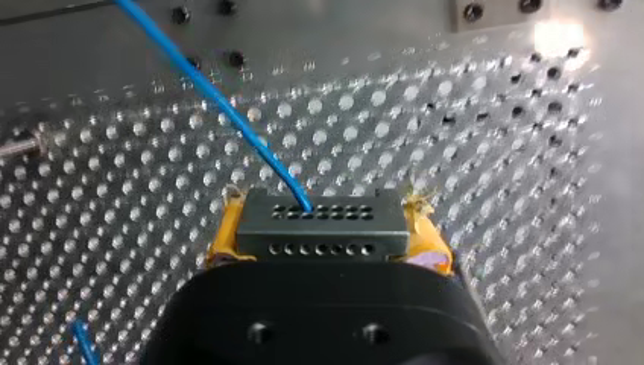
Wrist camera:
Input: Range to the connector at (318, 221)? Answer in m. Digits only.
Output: 0.116
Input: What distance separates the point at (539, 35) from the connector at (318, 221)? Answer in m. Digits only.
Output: 0.214
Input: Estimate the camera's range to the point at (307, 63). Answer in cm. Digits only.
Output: 28.2
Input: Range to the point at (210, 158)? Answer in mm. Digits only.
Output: 309
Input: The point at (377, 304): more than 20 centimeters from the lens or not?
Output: nope
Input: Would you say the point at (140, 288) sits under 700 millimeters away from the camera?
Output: yep
